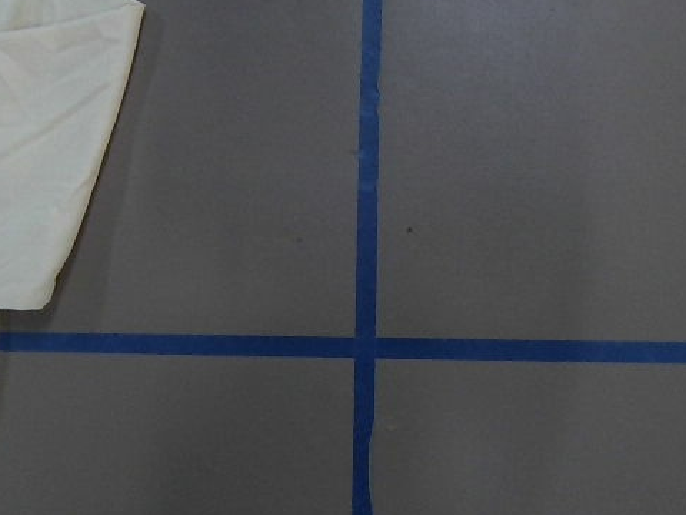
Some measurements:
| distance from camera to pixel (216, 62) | 0.34 meters |
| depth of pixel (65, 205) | 0.32 meters |
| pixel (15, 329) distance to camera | 0.33 meters |
